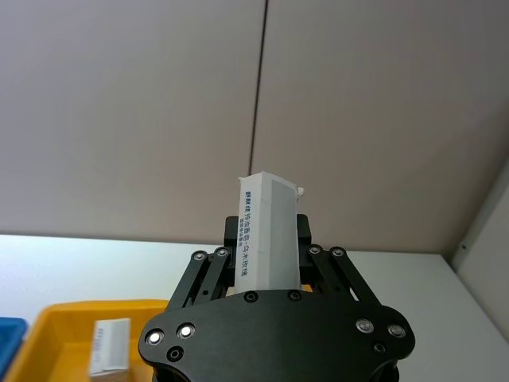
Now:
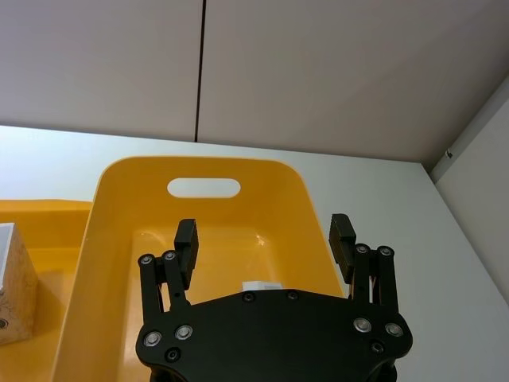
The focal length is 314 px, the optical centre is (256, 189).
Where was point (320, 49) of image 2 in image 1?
[338, 173]
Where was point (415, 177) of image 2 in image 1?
[436, 267]
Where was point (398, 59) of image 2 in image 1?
[401, 175]
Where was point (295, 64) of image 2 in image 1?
[320, 184]
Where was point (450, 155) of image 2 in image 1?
[464, 247]
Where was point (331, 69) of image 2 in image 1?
[348, 186]
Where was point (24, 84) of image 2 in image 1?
[117, 208]
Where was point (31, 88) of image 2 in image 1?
[122, 210]
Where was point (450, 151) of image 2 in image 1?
[463, 244]
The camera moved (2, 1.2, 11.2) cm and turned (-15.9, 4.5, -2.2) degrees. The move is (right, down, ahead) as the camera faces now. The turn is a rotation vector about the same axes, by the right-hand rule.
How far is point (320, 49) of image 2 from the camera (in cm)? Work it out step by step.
Match in image 1: (338, 173)
Lens distortion: small
With the camera's turn undone = (338, 173) rotated by (15.9, -4.5, 2.2) degrees = (318, 86)
Disparity in y = 86 − 49 = 37 px
Pixels from centre = 86 − 189 = -103 px
Depth = (focal length × move down − pixels from centre × move ahead) / disparity = (314 × 1.2 − (-103) × 11.2) / 37 = (376.8 − (-1153.6)) / 37 = 1530.4 / 37 = 41.4 cm
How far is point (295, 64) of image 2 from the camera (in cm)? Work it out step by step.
Match in image 1: (320, 184)
Lens distortion: small
With the camera's turn undone = (320, 184) rotated by (15.9, -4.5, 2.2) degrees = (299, 97)
Disparity in y = 97 − 64 = 33 px
Pixels from centre = 97 − 189 = -92 px
Depth = (focal length × move down − pixels from centre × move ahead) / disparity = (314 × 1.2 − (-92) × 11.2) / 33 = (376.8 − (-1030.4)) / 33 = 1407.2 / 33 = 42.6 cm
